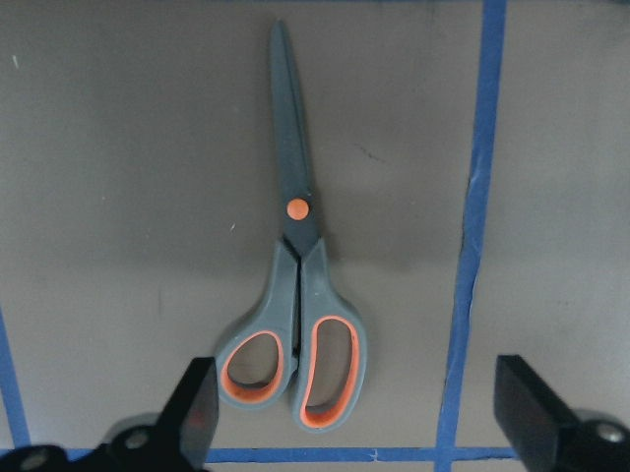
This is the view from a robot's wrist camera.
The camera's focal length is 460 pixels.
how far is the scissors off the gripper centerline, left or right in millimeters? Leave out the unit. Count right as positive.
-21
Please report the distance between the lens and the handle near (272,320). I need it in millimeters. Leave out the unit.
220
Is the handle near (272,320) left or right of the gripper, and by how much in millimeters? Leave out the unit. Count right as positive.
-35
What's the remaining forward stroke to the scissors in millimeters? Leave out the unit.
65
